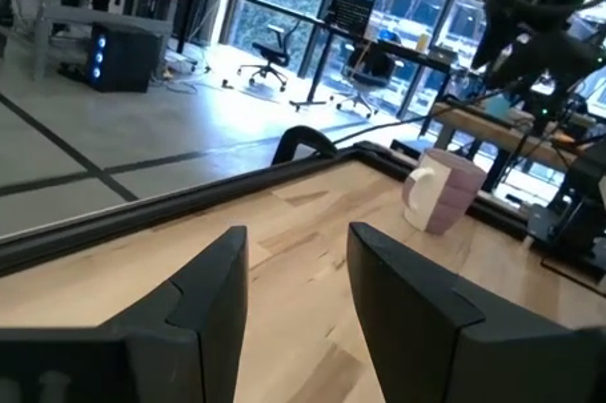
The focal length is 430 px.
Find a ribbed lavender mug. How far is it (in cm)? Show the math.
Pixel: (445, 181)
Edges: (412, 174), (466, 209)
Span in the image = √((466 - 412)² + (209 - 174)²) = 64 px
Actual span ≈ 9.0 cm
Distance from the camera = focal length × actual span / span in the image = 430 × 9.0 / 64 = 60.5 cm
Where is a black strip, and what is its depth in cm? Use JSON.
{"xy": [31, 121], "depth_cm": 241.4}
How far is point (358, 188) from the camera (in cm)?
69.1
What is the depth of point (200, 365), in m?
0.058
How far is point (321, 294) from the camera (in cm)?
40.5
